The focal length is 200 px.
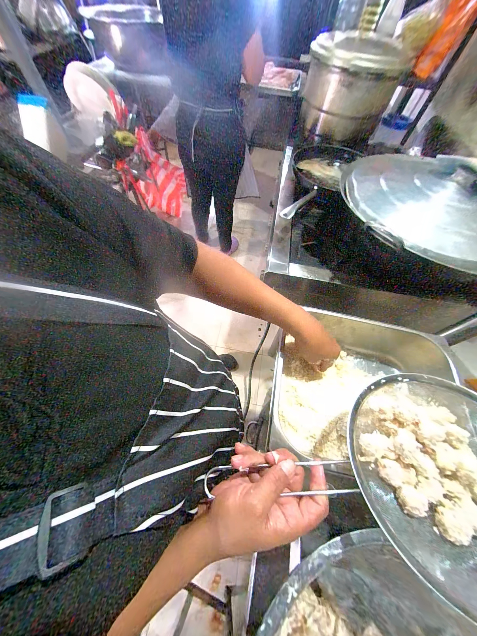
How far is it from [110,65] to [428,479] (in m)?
2.065

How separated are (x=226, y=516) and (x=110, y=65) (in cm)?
201.7

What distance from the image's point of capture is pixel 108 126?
1.104 meters

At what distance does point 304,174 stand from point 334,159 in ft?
0.826

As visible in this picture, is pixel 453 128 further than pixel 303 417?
Yes

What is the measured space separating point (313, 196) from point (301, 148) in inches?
18.96

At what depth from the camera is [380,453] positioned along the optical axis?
0.758ft

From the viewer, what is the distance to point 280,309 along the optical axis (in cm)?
31.1

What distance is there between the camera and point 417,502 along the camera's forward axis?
0.702 feet

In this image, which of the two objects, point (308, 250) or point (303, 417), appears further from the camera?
point (308, 250)

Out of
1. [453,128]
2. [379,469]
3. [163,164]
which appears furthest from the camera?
[163,164]

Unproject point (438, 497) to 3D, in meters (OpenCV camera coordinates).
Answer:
(0.220, 0.197, 0.225)

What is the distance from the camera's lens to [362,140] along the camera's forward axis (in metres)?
0.957

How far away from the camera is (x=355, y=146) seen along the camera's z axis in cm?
97.7

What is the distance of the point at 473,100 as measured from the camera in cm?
90.8

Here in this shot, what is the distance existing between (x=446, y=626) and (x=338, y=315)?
439 millimetres

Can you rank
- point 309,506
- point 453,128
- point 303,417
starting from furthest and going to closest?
point 453,128, point 303,417, point 309,506

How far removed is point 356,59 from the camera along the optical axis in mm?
762

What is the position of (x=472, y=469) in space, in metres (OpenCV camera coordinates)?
(0.257, 0.167, 0.224)

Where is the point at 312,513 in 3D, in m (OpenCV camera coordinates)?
(0.072, 0.190, 0.198)

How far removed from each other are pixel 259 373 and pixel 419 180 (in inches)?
42.97

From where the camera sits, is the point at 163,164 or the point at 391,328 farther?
the point at 163,164

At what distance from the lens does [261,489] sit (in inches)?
7.78
